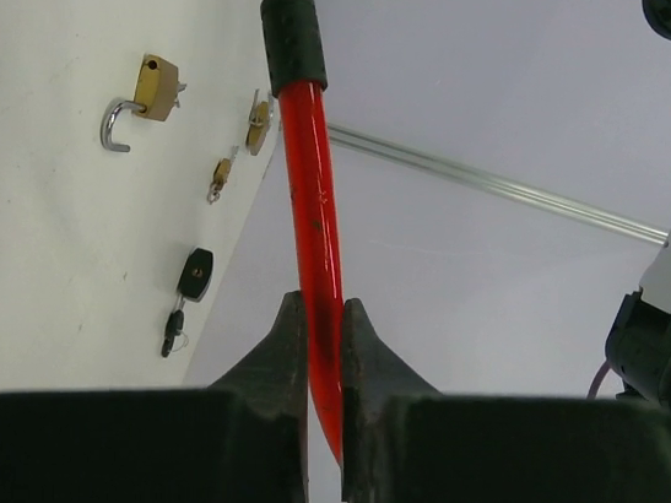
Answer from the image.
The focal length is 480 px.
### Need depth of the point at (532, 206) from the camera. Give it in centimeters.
Close to 106.2 cm.

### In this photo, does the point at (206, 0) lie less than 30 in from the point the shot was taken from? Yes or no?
Yes.

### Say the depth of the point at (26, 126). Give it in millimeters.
It's 193 mm away.

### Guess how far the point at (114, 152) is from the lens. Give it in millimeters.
About 278 mm from the camera.

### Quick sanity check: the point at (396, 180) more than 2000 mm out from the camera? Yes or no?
No.

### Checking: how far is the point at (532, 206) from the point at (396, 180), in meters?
Close to 0.312 m.

